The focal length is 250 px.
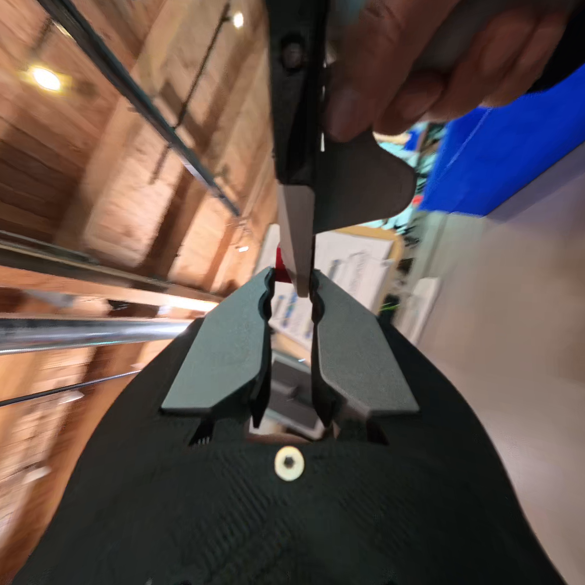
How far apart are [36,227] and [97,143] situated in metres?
0.91

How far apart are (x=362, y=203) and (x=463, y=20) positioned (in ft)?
0.21

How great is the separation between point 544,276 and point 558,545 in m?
0.21

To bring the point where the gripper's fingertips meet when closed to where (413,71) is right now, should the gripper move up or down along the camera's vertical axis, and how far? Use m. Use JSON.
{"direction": "up", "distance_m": 0.072}

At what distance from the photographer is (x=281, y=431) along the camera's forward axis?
2.06 meters

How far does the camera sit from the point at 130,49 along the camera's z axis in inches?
87.44

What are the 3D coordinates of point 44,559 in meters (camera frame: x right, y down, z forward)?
(-0.042, 0.045, 0.041)

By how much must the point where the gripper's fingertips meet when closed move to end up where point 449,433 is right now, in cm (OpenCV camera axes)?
(3.8, 4.8, -9.4)

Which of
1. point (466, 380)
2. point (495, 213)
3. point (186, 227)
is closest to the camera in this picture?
point (466, 380)

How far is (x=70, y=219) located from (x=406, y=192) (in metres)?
2.96

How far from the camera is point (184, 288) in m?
3.80

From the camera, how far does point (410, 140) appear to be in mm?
2788

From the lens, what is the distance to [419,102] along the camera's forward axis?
100 millimetres

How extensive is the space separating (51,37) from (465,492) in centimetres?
303.0

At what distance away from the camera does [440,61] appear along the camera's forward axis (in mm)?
92

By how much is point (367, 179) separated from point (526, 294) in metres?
0.26

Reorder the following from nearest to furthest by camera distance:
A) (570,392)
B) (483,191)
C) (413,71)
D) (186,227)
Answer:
(413,71) < (570,392) < (483,191) < (186,227)

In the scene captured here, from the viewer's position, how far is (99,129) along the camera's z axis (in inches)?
86.87

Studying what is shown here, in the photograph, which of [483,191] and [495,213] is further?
[495,213]

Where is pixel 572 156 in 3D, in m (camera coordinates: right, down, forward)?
(0.294, -0.143, 0.258)

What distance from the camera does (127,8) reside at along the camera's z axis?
2.09 m

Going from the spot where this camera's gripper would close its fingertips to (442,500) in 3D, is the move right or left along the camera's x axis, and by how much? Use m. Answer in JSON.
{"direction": "right", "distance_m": 0.028}

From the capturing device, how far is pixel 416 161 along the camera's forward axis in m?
2.48

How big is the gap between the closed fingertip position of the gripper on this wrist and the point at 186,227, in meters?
3.68

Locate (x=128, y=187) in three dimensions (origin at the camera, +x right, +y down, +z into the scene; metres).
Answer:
(-1.774, -1.134, 2.659)

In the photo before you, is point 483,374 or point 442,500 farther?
point 483,374

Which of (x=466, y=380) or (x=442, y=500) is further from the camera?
(x=466, y=380)
